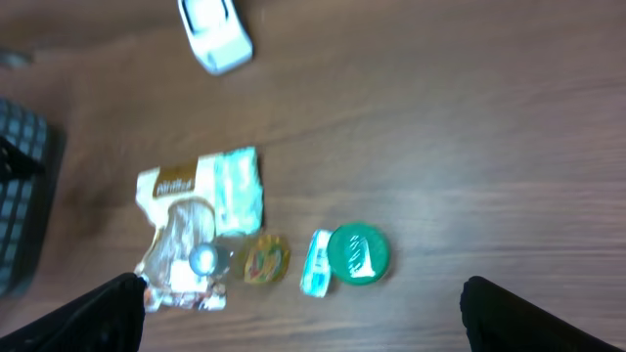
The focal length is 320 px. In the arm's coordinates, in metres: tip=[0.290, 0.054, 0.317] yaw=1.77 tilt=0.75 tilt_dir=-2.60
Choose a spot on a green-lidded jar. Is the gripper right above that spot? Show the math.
Green-lidded jar: pixel (359, 253)
Where the gripper would land: (382, 271)
Offset right in the image ~ -0.022 m
Offset up in the image ~ 0.018 m
Image right, in the arm's axes = (cos(yaw), sin(yaw)) = (cos(1.77), sin(1.77)) = (-0.198, 0.980)
Image up, in the arm's axes = (-sin(yaw), cos(yaw)) = (-0.980, -0.198)
Move = offset right * image right + offset up * image up = -0.022 * (-0.198, 0.980) + 0.018 * (-0.980, -0.198) = (-0.013, -0.025) m
Target = tip + move = (0.290, 0.054) + (-0.013, -0.025) = (0.277, 0.029) m
Length of the move = sqrt((-0.013)**2 + (-0.025)**2) = 0.028 m
Lined up (within 0.02 m)? 0.028 >= 0.02, so no
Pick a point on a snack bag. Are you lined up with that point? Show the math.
Snack bag: pixel (199, 196)
Where the gripper would land: (382, 271)
Offset right in the image ~ -0.274 m
Offset up in the image ~ 0.104 m
Image right, in the arm's axes = (cos(yaw), sin(yaw)) = (cos(1.77), sin(1.77)) = (-0.198, 0.980)
Image up, in the arm's axes = (-sin(yaw), cos(yaw)) = (-0.980, -0.198)
Move = offset right * image right + offset up * image up = -0.274 * (-0.198, 0.980) + 0.104 * (-0.980, -0.198) = (-0.048, -0.289) m
Target = tip + move = (0.290, 0.054) + (-0.048, -0.289) = (0.242, -0.235) m
Length of the move = sqrt((-0.048)**2 + (-0.289)**2) = 0.293 m
Lined up (within 0.02 m)? 0.293 >= 0.02, so no
